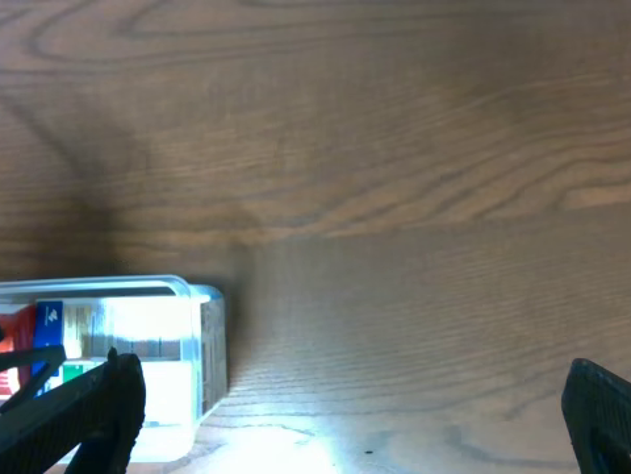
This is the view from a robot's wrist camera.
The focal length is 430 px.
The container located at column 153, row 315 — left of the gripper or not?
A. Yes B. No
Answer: A
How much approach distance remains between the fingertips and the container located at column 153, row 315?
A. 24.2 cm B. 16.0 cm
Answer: A
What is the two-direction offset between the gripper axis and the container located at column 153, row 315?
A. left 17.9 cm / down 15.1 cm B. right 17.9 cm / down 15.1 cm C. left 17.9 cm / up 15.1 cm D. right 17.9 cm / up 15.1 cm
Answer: A
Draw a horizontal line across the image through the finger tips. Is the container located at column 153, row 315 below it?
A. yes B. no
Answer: B
